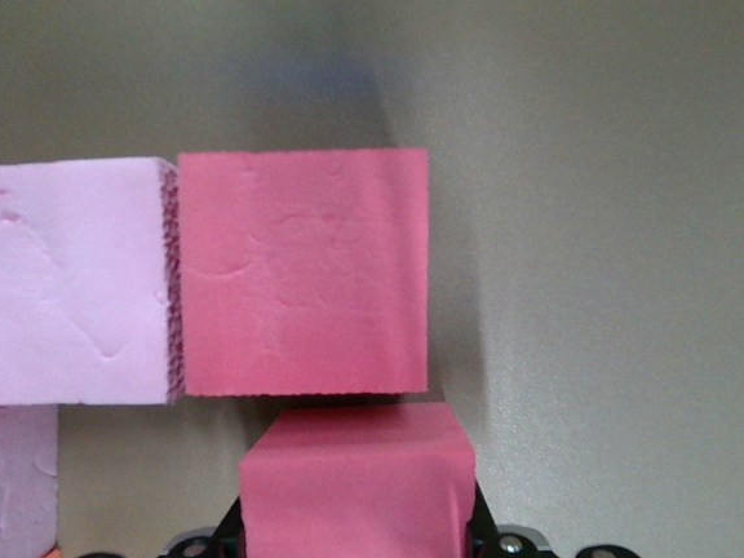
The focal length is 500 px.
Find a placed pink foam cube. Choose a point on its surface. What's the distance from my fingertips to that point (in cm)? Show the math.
Where the fingertips would meet: at (364, 494), depth ≈ 16.4 cm
Placed pink foam cube: at (306, 244), depth ≈ 12.0 cm
Forward = object depth − fingertip depth = 12.0 − 16.4 = -4.4 cm
Right of the fingertips ≈ -1.1 cm
Down from the fingertips ≈ -7.6 cm
Straight-line distance = √(forward² + right² + down²) = √((-4.4)² + (-1.1)² + (-7.6)²) = 8.9 cm
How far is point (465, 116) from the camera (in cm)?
17.9
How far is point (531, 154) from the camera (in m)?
0.180
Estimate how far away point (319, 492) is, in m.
0.121
